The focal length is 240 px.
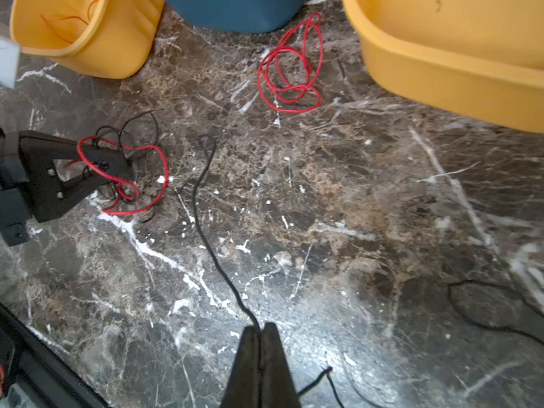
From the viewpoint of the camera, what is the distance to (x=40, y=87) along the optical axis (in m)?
0.337

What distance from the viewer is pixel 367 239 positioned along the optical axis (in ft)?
0.565

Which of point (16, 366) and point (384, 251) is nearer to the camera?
point (384, 251)

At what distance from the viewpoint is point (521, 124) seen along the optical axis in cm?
13.3

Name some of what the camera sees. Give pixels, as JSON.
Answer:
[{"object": "black cable", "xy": [209, 248]}]

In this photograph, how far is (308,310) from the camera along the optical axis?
7.15 inches

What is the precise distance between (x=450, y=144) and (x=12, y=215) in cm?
31.6

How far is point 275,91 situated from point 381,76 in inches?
3.24

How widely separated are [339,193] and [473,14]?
0.135m

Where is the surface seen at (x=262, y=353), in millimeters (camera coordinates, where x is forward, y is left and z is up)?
(77, 3, -44)

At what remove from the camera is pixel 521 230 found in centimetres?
14.5

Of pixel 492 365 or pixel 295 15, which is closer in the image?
pixel 492 365

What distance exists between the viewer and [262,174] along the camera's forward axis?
204 millimetres

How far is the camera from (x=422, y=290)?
159 millimetres

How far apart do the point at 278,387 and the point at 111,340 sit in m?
0.261

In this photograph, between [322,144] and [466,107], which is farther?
[322,144]

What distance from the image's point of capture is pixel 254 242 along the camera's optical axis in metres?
0.201

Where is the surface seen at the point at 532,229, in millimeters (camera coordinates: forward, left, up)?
(144, -147, -13)
